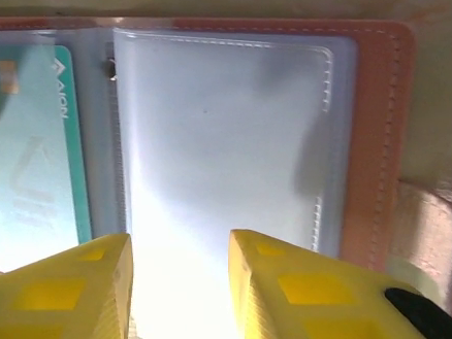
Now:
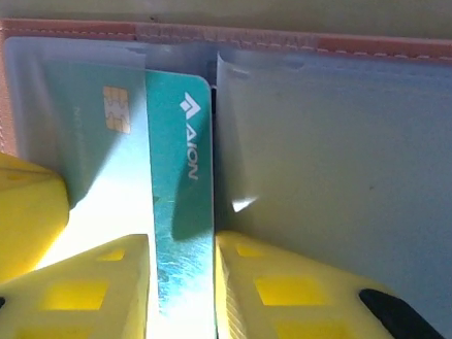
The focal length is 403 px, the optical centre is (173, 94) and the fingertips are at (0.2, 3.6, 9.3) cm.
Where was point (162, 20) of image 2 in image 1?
[66, 14]
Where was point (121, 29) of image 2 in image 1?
[36, 22]
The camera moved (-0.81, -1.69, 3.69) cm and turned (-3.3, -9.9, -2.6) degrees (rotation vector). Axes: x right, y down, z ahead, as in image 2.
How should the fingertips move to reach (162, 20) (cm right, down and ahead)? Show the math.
In image 1: (66, 14)
Lens distortion: small
Without the rotation = (66, 14) rotated by (3.3, 9.9, 2.6) degrees = (141, -11)
Shift in y = -11 - 20 = -31 px
Pixels from centre = -11 - 94 = -105 px
Depth = (focal length * move down - pixels from centre * move ahead) / shift = (403 * (-1.69) - (-105) * 3.69) / (-31) = (-681.07 - (-387.45)) / (-31) = -293.62 / (-31) = 9.5 cm
Right of the camera = (x - centre x) * depth / focal length = (162 - 173) * 9.5 / 403 = -0.3 cm
Down from the camera = (y - centre y) * depth / focal length = (20 - 94) * 9.5 / 403 = -1.7 cm
Offset = (right, down, depth) - fingertips = (-0.3, -1.7, 9.5) - (0.2, 3.6, 9.3) = (-0.5, -5.3, 0.2) cm
Between the fingers? no
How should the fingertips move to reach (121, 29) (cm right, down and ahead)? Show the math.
In image 1: (36, 22)
Lens distortion: small
Without the rotation = (36, 22) rotated by (3.3, 9.9, 2.6) degrees = (113, -3)
Shift in y = -3 - 29 = -32 px
Pixels from centre = -3 - 94 = -97 px
Depth = (focal length * move down - pixels from centre * move ahead) / shift = (403 * (-1.69) - (-97) * 3.69) / (-32) = (-681.07 - (-357.93)) / (-32) = -323.14 / (-32) = 10.1 cm
Right of the camera = (x - centre x) * depth / focal length = (121 - 173) * 10.1 / 403 = -1.3 cm
Down from the camera = (y - centre y) * depth / focal length = (29 - 94) * 10.1 / 403 = -1.6 cm
Offset = (right, down, depth) - fingertips = (-1.3, -1.6, 10.1) - (0.2, 3.6, 9.3) = (-1.5, -5.2, 0.8) cm
Between the fingers? no
